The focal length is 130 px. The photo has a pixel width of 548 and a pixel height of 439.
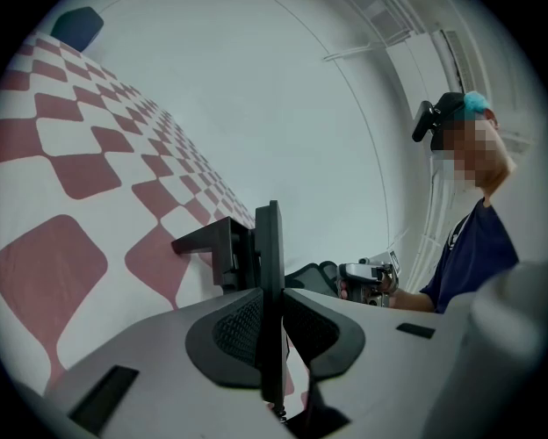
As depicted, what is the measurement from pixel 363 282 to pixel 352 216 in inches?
48.51

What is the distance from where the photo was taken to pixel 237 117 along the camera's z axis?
0.736 m

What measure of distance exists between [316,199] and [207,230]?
3.510ft

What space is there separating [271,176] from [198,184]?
62.6 centimetres

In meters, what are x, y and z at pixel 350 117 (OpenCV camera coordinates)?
(0.668, -0.891, 0.896)

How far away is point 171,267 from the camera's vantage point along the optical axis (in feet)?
0.406

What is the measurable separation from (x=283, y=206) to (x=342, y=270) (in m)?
0.843

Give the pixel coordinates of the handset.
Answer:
(270, 252)

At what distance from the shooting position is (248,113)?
74.4 cm

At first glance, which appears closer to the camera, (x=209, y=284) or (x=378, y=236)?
(x=209, y=284)

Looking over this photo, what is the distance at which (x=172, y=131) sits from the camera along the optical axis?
0.458 metres

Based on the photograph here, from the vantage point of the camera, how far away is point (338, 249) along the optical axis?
138.8 cm

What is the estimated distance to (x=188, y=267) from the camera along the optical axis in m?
0.148

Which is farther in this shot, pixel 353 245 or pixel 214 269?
pixel 353 245

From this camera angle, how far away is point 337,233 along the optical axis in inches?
50.95

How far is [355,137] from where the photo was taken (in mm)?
971

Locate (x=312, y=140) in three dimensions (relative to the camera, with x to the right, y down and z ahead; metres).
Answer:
(0.291, -0.605, 0.905)

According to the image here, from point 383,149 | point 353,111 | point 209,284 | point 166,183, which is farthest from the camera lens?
point 383,149
